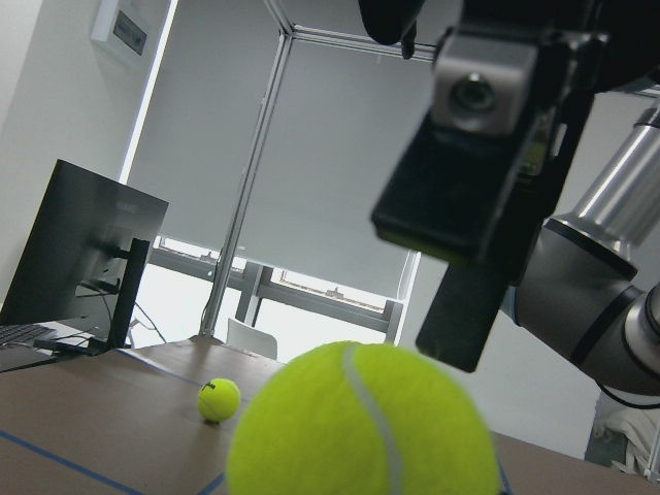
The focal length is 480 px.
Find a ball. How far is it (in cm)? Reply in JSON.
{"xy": [354, 418], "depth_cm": 11.9}
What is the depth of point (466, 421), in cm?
13.0
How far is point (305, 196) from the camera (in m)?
2.591
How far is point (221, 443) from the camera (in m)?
0.695
